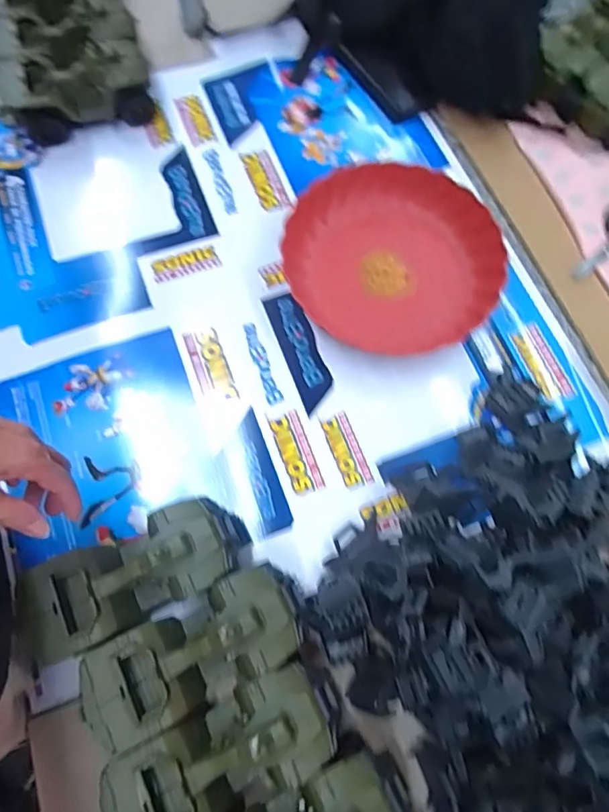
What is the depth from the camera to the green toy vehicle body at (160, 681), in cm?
43.6
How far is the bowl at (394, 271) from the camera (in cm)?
58.9
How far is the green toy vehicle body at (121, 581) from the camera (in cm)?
45.7
